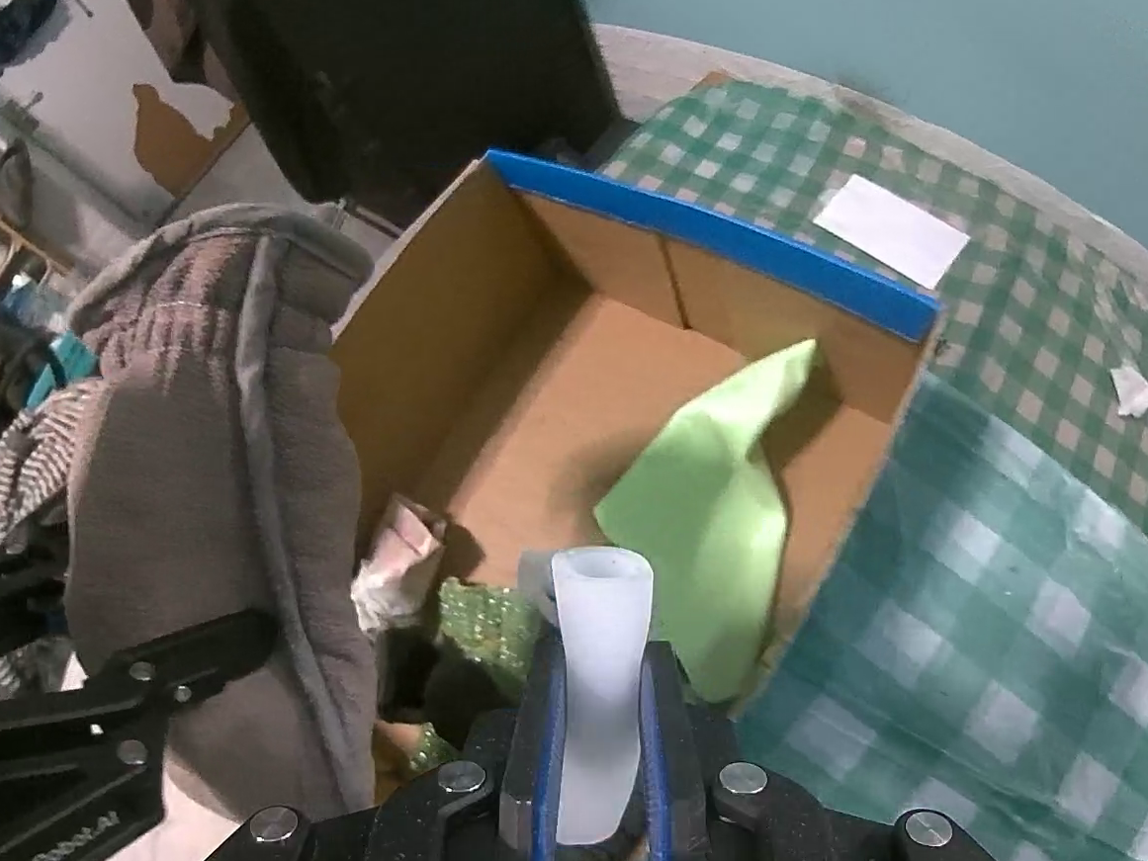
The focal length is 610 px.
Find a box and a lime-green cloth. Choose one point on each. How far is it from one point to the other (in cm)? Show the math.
Box: at (537, 325), depth ≈ 35.2 cm
Lime-green cloth: at (702, 508), depth ≈ 28.5 cm
Gap in the image plane ≈ 13.9 cm
Depth gap = 35.2 - 28.5 = 6.7 cm
Total distance = sqrt(gap in the image plane^2 + depth gap^2) = sqrt(13.9^2 + 6.7^2) = 15.4 cm
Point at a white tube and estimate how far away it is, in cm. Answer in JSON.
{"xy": [603, 584], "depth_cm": 11.2}
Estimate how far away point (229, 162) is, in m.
1.90
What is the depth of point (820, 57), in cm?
66.5
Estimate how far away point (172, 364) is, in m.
0.12
